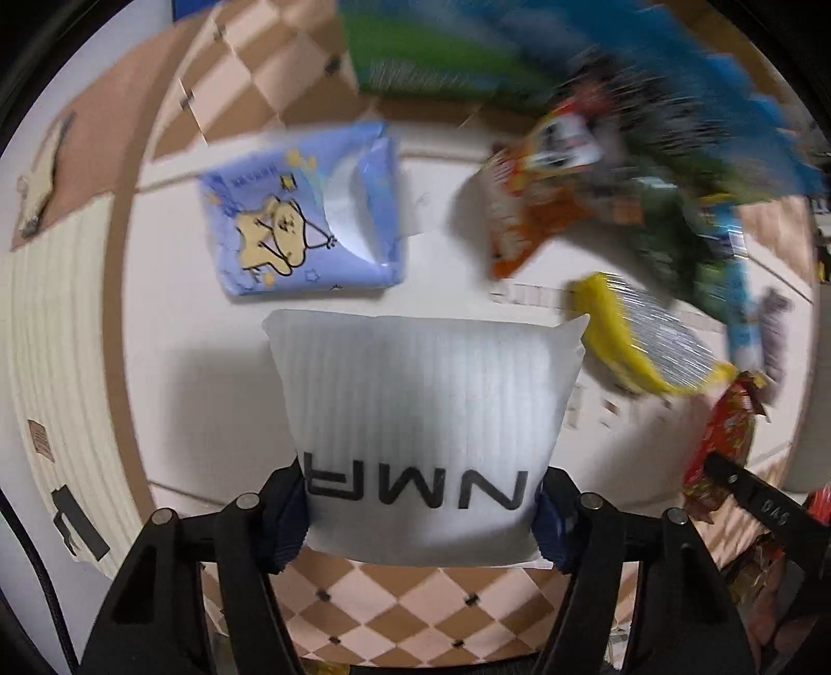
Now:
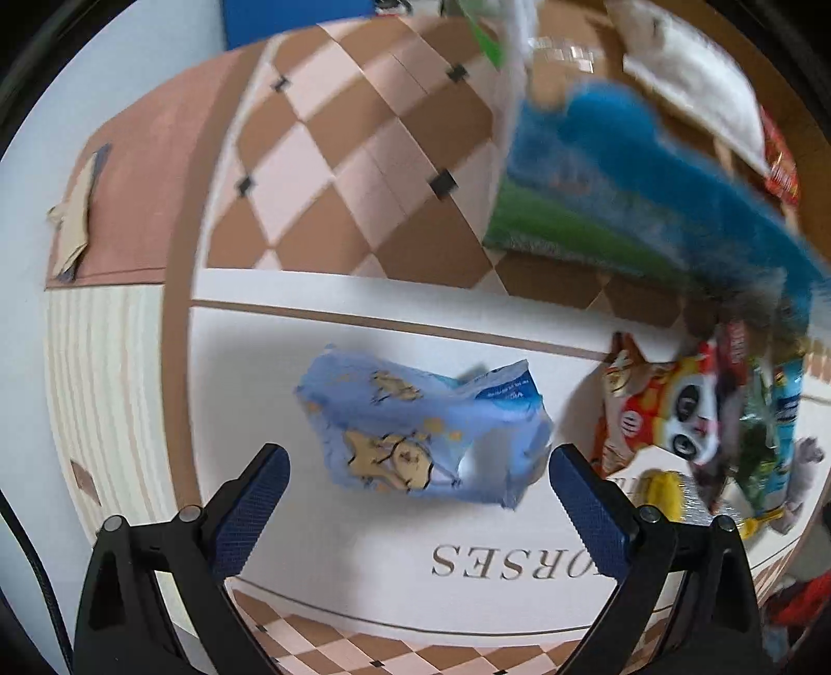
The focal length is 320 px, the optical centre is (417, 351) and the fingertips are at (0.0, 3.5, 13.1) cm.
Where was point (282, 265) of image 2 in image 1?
[208, 142]
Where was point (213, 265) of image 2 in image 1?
[157, 157]
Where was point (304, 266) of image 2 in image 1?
[224, 137]
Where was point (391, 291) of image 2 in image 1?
[289, 138]
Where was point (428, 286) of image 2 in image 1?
[318, 124]
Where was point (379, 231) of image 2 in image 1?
[283, 102]
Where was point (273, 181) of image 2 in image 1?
[208, 93]
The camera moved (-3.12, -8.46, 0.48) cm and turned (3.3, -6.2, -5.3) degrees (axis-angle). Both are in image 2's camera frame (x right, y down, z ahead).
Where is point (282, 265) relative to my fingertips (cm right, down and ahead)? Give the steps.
Same point in image 1: (208, 142)
Lens distortion: too large to triangulate
Depth by eye ~ 14.2 cm
Right of the camera ~ -6.6 cm
Down from the camera ~ -4.2 cm
From the fingertips = (right, down, depth) - fingertips = (-6.6, -4.2, 14.2) - (0.0, 3.5, 13.1) = (-6.6, -7.7, 1.1) cm
Between the fingers? no
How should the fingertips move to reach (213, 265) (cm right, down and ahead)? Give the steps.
Same point in image 1: (157, 157)
Lens distortion: too large to triangulate
Depth by eye ~ 14.6 cm
Right of the camera ~ -11.3 cm
Down from the camera ~ -4.8 cm
From the fingertips = (right, down, depth) - fingertips = (-11.3, -4.8, 14.6) - (0.0, 3.5, 13.1) = (-11.3, -8.3, 1.5) cm
Between the fingers? no
